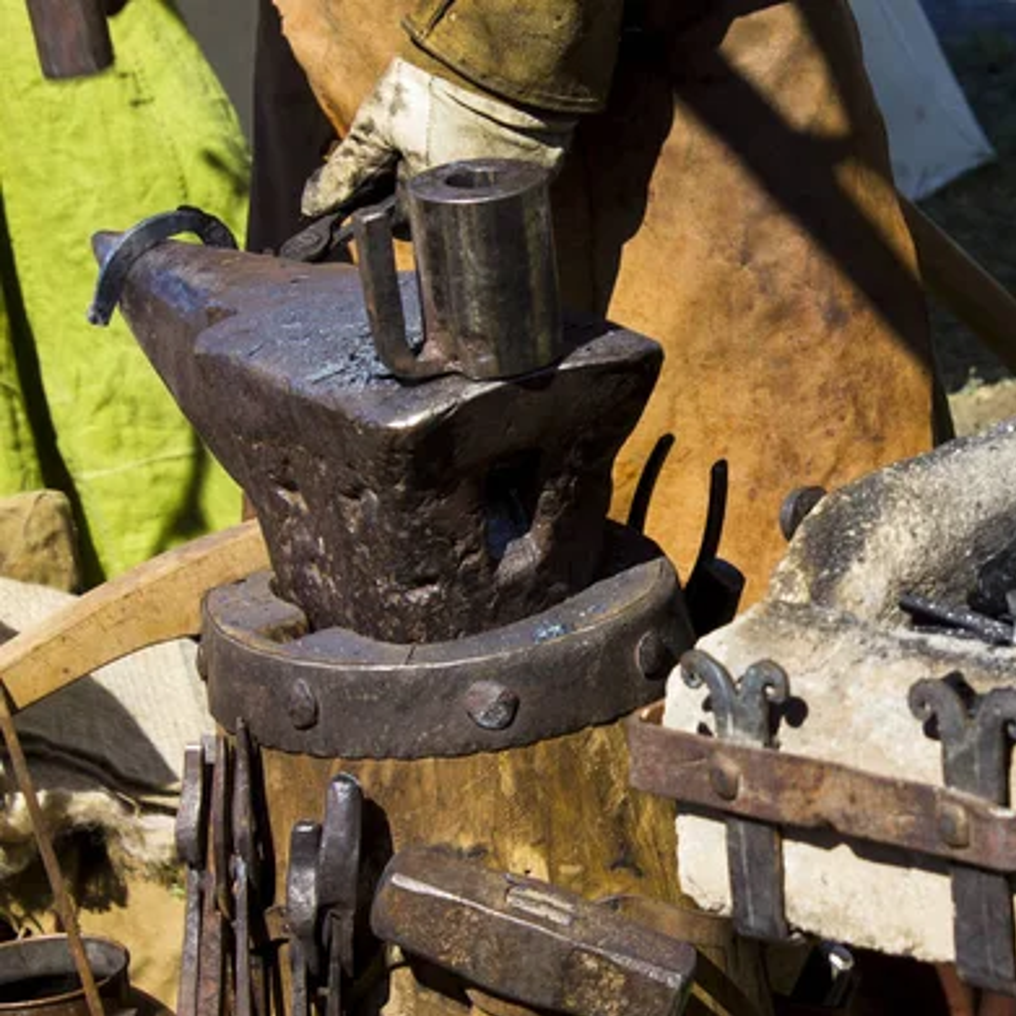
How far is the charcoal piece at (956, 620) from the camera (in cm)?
188.9
